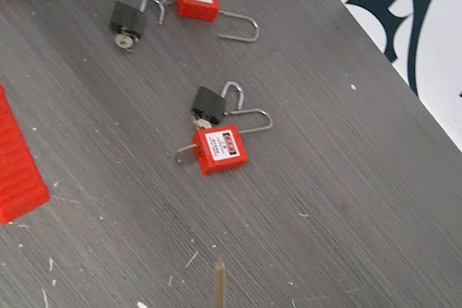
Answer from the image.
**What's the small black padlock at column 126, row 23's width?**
roughly 1.4 inches

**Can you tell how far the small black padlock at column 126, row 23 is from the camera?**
roughly 13.5 inches

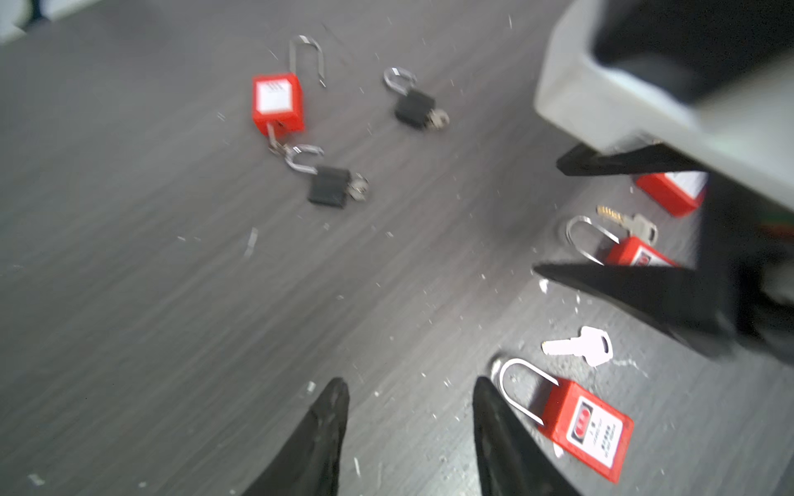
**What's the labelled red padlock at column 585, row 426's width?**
roughly 1.5 inches

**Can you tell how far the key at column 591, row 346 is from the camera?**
roughly 8.4 inches

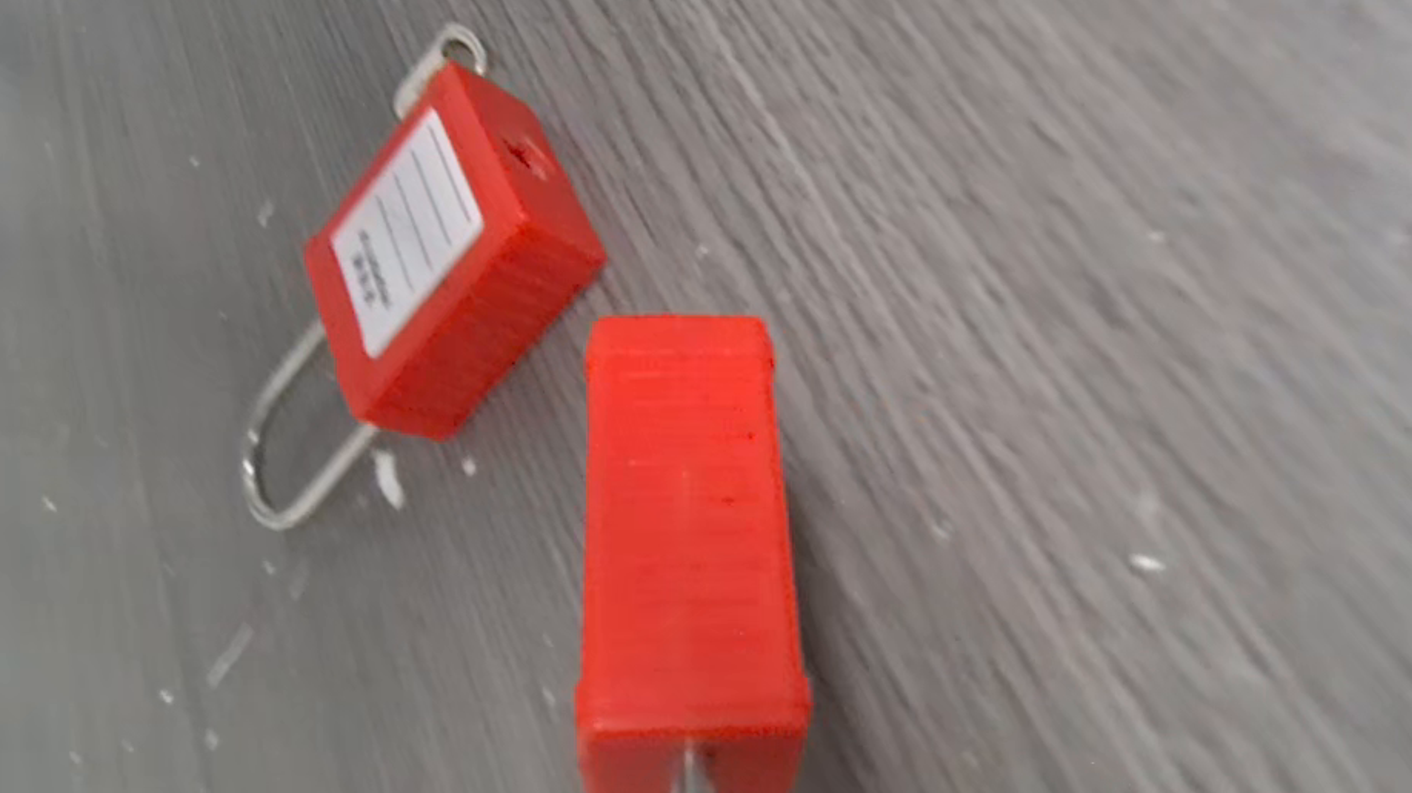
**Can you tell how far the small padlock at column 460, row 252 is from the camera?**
roughly 6.3 inches

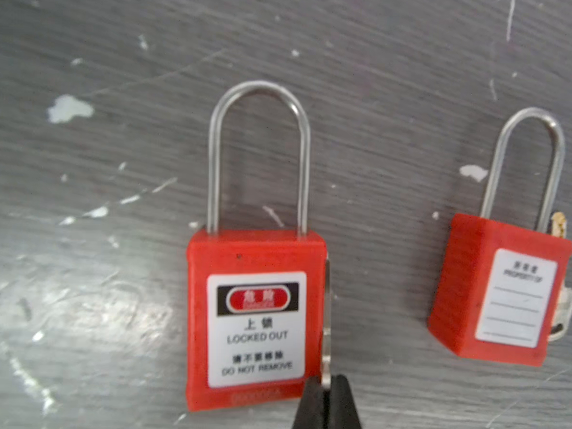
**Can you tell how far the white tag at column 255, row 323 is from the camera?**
roughly 3.6 inches

